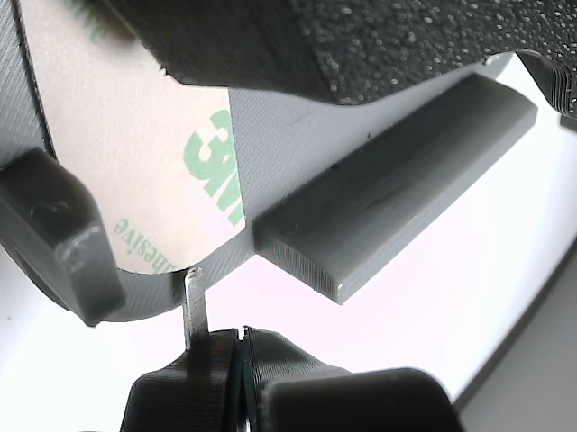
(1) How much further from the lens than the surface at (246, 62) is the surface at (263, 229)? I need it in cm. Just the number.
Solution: 5.5
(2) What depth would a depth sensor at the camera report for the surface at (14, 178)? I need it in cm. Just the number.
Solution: 6.9
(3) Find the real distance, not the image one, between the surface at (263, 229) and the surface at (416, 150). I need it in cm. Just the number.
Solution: 4.2
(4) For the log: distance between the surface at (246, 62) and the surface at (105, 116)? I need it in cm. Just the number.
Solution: 2.8
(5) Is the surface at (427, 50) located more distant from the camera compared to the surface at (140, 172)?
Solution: No.
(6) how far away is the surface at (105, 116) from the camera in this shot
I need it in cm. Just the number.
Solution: 8.1
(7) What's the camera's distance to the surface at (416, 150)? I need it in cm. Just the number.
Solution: 13.6
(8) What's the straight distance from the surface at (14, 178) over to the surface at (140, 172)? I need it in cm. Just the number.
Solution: 2.5
